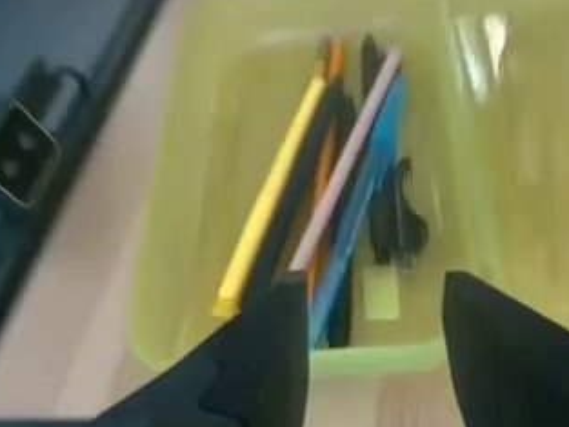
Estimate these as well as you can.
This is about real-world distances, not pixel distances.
How much distance lies between the spot at pixel [155, 220] and the spot at pixel [422, 351], point to point? Reply in plain English.
Best guess: 14.8 cm.
How far into the scene is the spot at pixel [289, 42], counting from the camera? Reply in plain English.
The camera is 35.5 cm from the spot at pixel [289, 42].
What is the distance between the camera and the spot at pixel [0, 286]? Reply in plain English.
I'd say 30.5 cm.
need distance the spot at pixel [0, 286] to the spot at pixel [171, 39]
Reply in plain English.
It comes to 18.5 cm.
Next, the distance between the spot at pixel [289, 42] and the spot at pixel [309, 426]. Reply in plain English.
That's roughly 22.4 cm.
